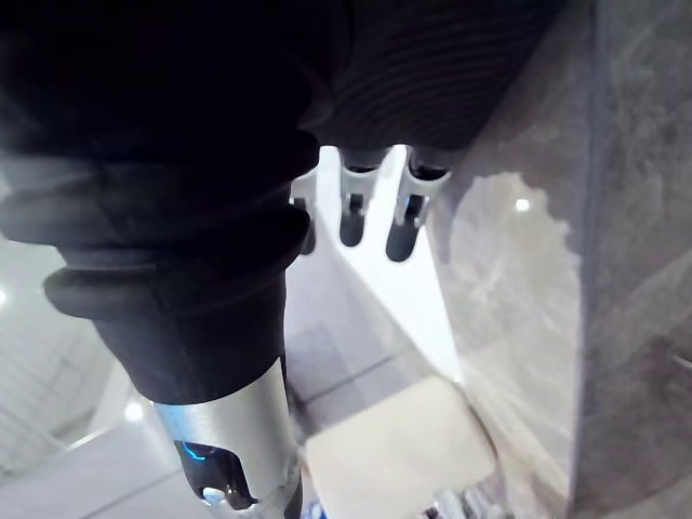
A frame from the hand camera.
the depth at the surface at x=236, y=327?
That's 6.2 centimetres.
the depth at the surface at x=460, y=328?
That's 21.7 centimetres.
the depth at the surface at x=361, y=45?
That's 6.1 centimetres.
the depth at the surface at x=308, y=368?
That's 72.8 centimetres.
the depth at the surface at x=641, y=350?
That's 13.1 centimetres.
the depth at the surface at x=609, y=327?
That's 11.7 centimetres.
